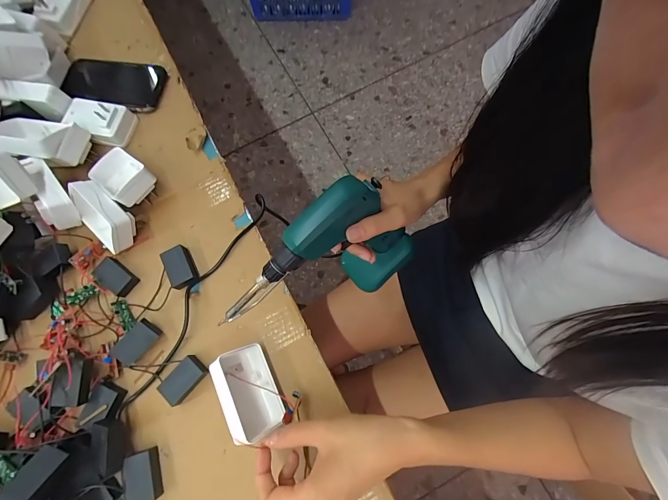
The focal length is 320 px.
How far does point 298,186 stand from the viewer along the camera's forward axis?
1239 mm

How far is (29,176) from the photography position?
380 mm

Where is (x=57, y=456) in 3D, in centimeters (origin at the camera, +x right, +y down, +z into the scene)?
(-27.0, 20.1, 31.6)

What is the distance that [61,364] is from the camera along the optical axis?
34.2 centimetres

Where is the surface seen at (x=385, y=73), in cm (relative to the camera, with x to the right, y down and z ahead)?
(20.9, -71.7, 131.6)

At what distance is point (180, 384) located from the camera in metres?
0.36

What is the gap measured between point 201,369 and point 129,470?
0.386ft

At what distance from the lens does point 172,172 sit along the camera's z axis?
454 millimetres

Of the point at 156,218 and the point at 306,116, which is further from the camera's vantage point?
the point at 306,116

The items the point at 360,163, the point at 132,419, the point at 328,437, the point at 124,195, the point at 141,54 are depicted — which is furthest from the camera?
the point at 360,163

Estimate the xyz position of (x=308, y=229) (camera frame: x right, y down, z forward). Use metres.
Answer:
(-0.021, -0.017, 0.274)

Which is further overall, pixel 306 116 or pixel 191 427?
pixel 306 116

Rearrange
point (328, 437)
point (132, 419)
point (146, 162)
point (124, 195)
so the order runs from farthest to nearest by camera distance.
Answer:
point (146, 162) > point (124, 195) > point (132, 419) > point (328, 437)

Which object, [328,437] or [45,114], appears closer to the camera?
[328,437]

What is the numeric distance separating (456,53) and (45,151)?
4.608 feet

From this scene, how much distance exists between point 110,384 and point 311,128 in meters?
1.14

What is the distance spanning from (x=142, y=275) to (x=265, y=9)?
1.24 meters

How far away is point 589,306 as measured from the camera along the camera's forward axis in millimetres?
244

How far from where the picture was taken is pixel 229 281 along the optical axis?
1.333 feet

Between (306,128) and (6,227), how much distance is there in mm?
1075

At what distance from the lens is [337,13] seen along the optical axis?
1.25 meters

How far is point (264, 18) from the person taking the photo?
1.31m

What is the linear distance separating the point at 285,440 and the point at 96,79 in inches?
24.29
